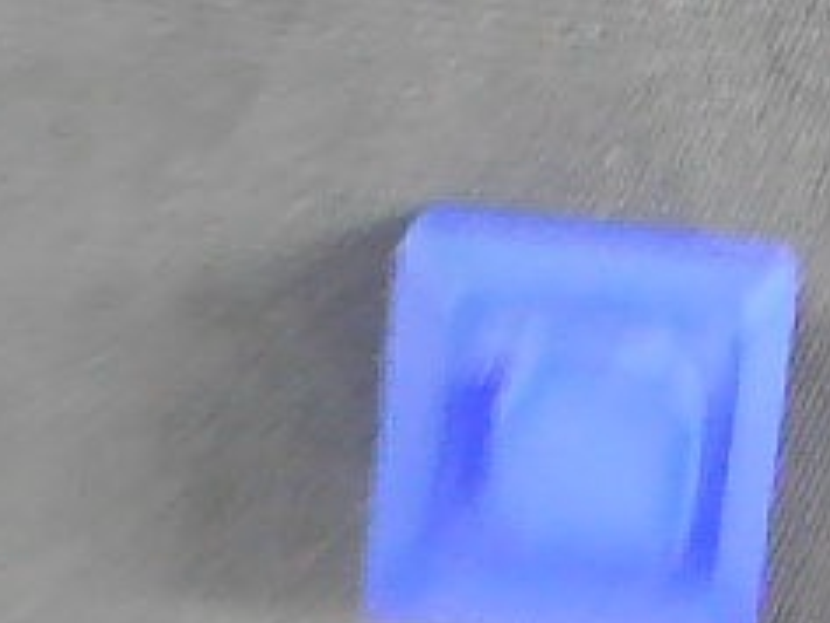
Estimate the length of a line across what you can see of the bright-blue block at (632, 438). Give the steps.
Physical size ≈ 4.7 cm
Endpoints: (384, 412), (777, 454)
Size in pixels = sqrt((777 - 384)^2 + (454 - 412)^2) = 395 px
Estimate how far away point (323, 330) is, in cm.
27.4
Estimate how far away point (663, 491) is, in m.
0.188
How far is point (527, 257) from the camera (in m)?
0.196
